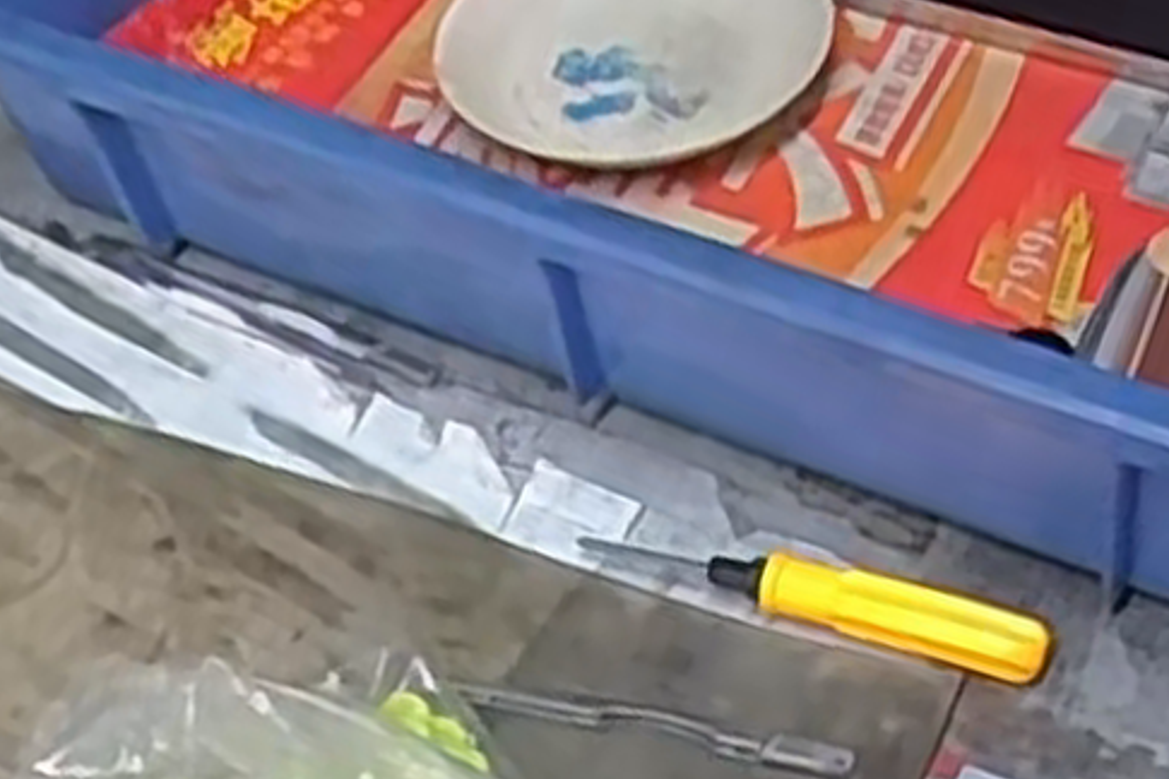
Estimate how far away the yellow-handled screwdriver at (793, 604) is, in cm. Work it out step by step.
Edge pixels: (585, 539), (1051, 665)
Physical size parallel to the image plane ~ 11.7 cm
Size in pixels = sqrt((1051 - 585)**2 + (665 - 539)**2) = 483 px
Focal length ~ 1810 px
Depth = focal length * physical size / size in pixels = 1810 * 11.7 / 483 = 43.8 cm
